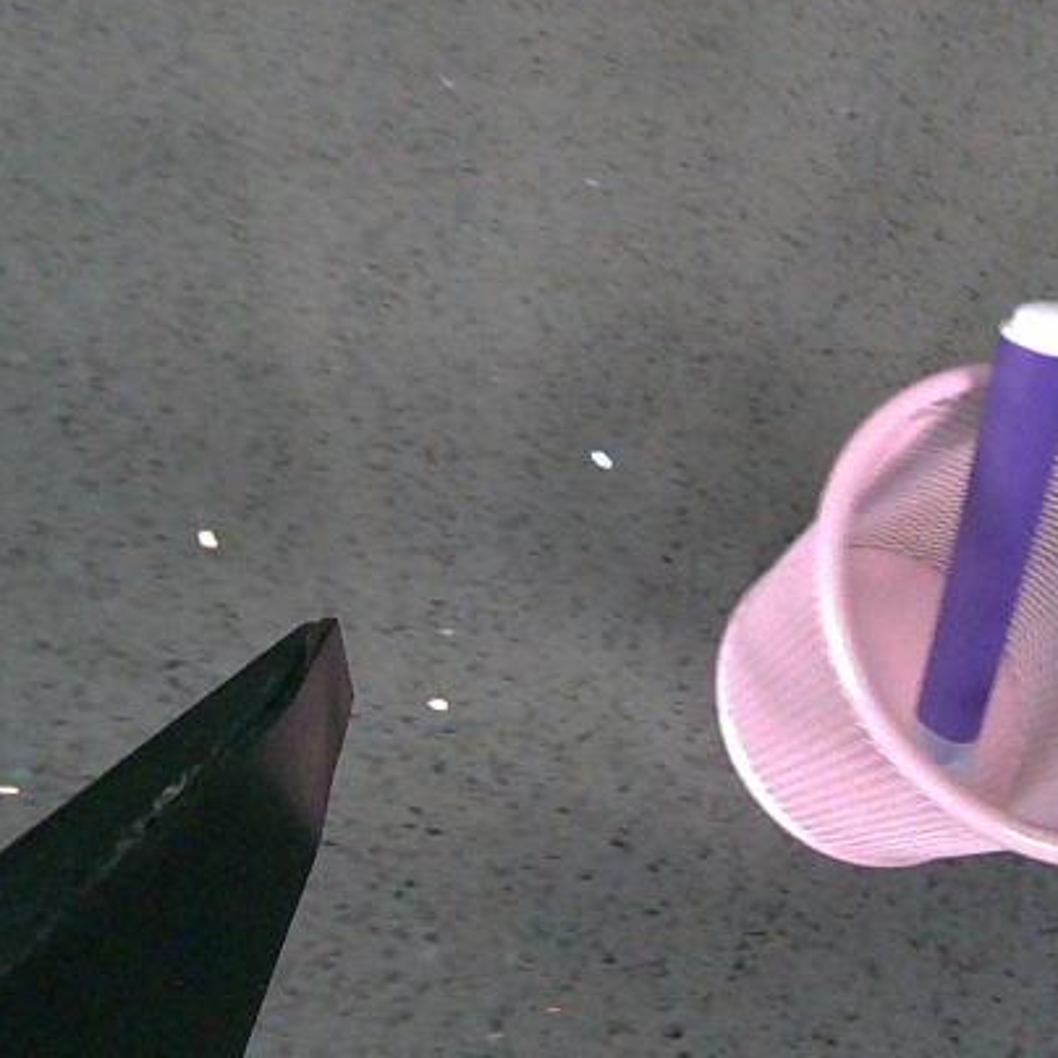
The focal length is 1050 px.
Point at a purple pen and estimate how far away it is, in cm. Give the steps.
Pixel: (1046, 339)
Opposite edges: (959, 521), (1033, 538)
Apparent span = √((1033 - 959)² + (538 - 521)²) = 76 px
True span ≈ 1.3 cm
Distance from the camera = focal length · true span / apparent span = 1050 · 1.3 / 76 = 18.0 cm
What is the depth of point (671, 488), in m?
0.28
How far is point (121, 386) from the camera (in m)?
0.26
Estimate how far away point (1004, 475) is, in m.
0.18
